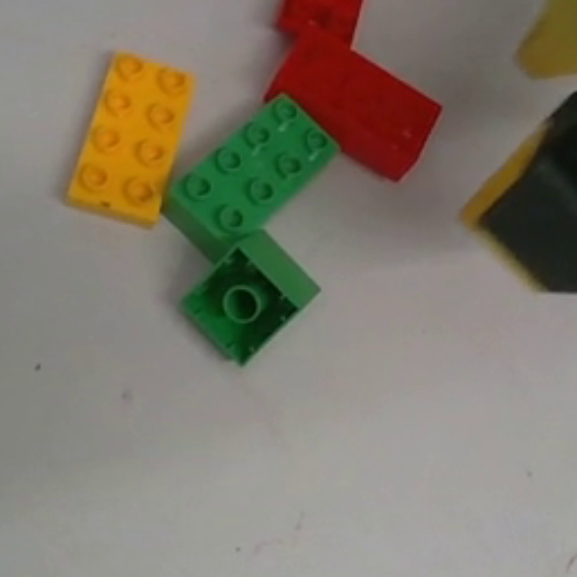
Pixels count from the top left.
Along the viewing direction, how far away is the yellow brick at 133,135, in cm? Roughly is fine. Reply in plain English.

The yellow brick at 133,135 sits about 32 centimetres away.

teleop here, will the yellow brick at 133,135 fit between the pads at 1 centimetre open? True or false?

false

